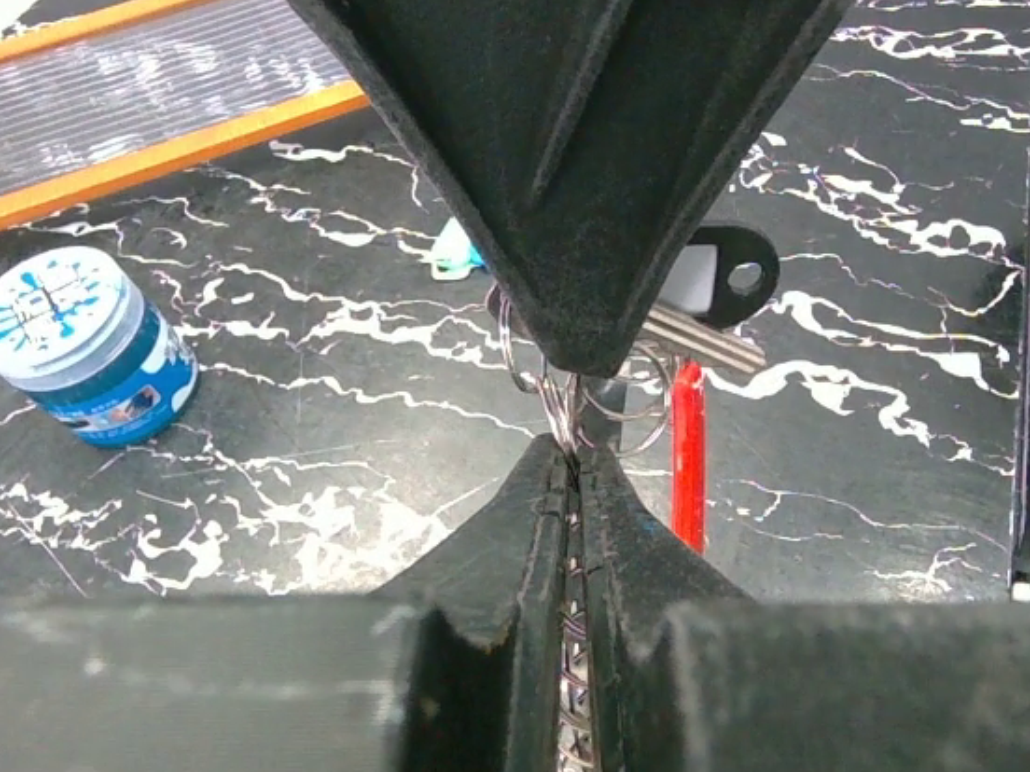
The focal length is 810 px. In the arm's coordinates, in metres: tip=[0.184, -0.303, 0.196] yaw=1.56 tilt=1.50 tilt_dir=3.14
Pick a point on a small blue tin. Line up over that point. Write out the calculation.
Small blue tin: pixel (69, 332)
Going straight down, the gripper lands at: (617, 690)
Offset right in the image ≈ -0.216 m
Offset up in the image ≈ 0.125 m
Image right, in the arm's axes = (cos(yaw), sin(yaw)) = (cos(1.56), sin(1.56)) = (0.011, 1.000)
Image up, in the arm's axes = (-sin(yaw), cos(yaw)) = (-1.000, 0.011)
Move = offset right · image right + offset up · image up = -0.216 · (0.011, 1.000) + 0.125 · (-1.000, 0.011) = (-0.127, -0.215) m
Target = tip + move = (0.184, -0.303) + (-0.127, -0.215) = (0.057, -0.518) m
Length of the move = √((-0.127)² + (-0.215)²) = 0.250 m
Lined up to begin with (within 0.02 m)? 0.250 ≥ 0.02, so no
